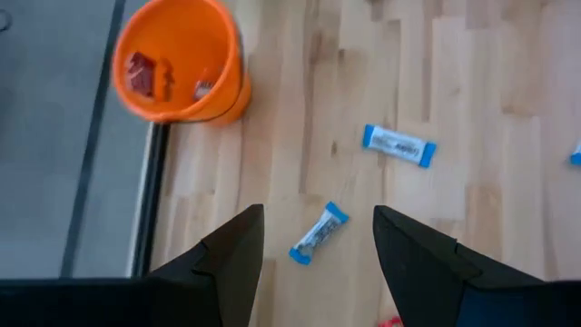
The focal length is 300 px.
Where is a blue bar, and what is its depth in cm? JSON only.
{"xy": [318, 232], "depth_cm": 39.4}
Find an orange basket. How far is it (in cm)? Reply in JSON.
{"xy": [177, 58], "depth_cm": 43.9}
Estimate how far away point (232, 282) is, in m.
0.067
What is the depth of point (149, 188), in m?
0.470
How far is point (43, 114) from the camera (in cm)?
169.5
